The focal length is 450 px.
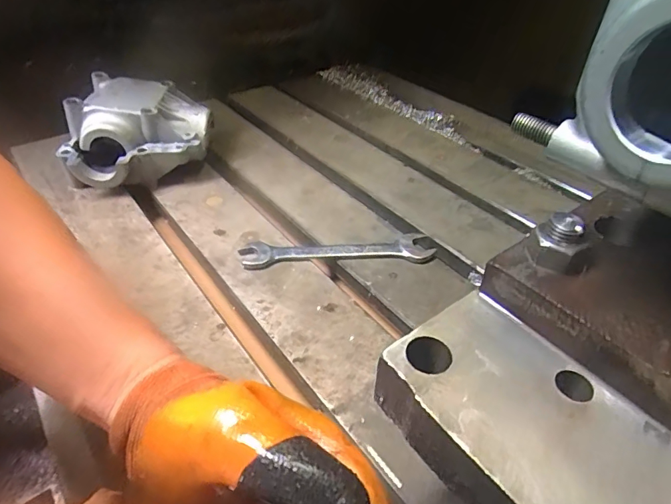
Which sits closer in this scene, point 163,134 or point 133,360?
point 133,360

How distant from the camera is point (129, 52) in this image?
4.563 feet

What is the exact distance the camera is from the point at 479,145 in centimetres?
60.9

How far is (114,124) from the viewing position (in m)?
0.49

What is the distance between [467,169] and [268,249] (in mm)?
286

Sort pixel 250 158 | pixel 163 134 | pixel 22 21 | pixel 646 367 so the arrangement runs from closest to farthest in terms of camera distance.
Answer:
1. pixel 646 367
2. pixel 163 134
3. pixel 250 158
4. pixel 22 21

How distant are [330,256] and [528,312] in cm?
24.3

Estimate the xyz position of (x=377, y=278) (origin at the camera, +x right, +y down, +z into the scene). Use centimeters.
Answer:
(3.8, 2.4, 40.7)

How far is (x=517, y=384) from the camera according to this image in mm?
183

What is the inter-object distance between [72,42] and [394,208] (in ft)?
4.36

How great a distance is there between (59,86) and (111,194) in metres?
1.04

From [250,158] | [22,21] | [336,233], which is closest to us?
[336,233]

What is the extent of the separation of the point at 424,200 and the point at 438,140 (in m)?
0.16

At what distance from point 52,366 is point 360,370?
19.4 cm

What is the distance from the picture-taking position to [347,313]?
37.6 cm

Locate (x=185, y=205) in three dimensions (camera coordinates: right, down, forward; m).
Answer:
(-0.162, -0.050, 0.483)

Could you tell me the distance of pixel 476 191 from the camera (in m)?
0.52

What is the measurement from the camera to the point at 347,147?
1.957ft

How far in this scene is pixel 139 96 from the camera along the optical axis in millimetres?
539

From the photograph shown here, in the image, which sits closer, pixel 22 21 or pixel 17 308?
pixel 17 308

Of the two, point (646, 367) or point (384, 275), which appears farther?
point (384, 275)

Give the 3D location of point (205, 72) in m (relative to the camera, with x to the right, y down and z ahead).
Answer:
(-0.439, -0.605, 1.516)

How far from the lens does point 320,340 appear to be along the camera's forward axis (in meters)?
0.35
